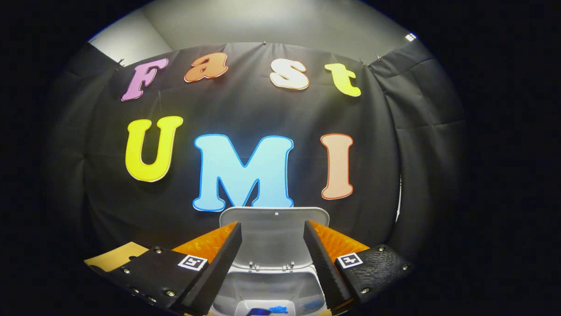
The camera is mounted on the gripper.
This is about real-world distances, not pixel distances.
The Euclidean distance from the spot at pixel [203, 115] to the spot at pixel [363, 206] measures 79.2 centimeters.
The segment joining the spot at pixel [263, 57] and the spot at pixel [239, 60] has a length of 11.8 centimeters.
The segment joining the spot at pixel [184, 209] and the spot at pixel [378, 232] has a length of 89.1 centimeters.
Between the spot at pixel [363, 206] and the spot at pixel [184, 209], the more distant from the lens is the spot at pixel [363, 206].
